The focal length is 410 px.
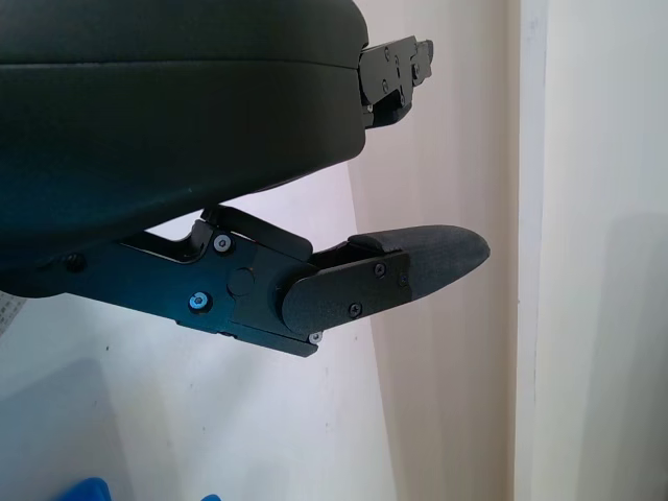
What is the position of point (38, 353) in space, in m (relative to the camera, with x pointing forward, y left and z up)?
(0.161, 0.117, -0.042)

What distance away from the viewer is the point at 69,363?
0.569ft

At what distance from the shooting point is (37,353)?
0.160m

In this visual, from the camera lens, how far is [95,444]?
0.185 metres

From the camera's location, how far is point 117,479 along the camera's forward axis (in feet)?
0.641

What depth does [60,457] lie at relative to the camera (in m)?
0.170

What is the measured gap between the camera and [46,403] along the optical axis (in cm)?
16.4

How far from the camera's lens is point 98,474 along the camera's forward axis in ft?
0.610

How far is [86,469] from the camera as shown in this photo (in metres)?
0.180

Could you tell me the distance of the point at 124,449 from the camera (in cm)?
19.9

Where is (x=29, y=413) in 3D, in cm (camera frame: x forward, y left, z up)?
(15.8, 11.8, -6.5)
